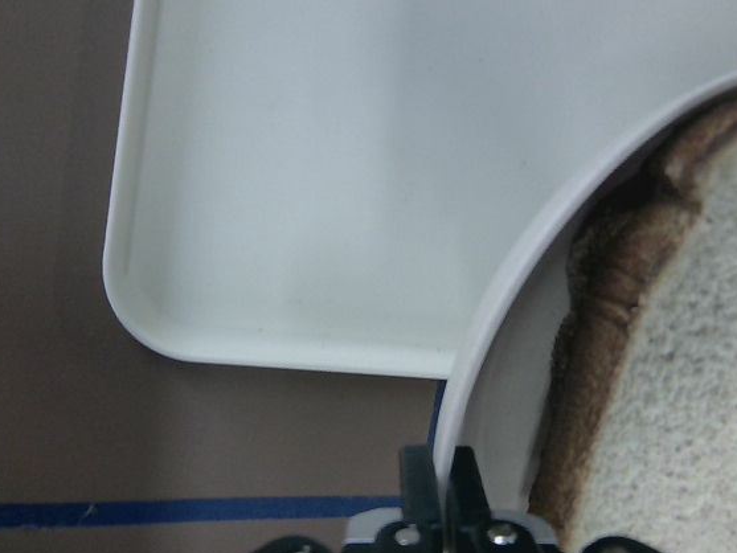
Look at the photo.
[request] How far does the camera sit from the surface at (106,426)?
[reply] That's 23.6cm.
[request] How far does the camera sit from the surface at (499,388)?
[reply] That's 17.8cm.
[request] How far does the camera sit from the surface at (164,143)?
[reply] That's 22.0cm.
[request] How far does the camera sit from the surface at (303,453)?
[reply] That's 26.0cm.
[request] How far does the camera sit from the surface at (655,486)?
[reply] That's 17.3cm.
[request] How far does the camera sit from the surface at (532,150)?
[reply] That's 26.2cm.
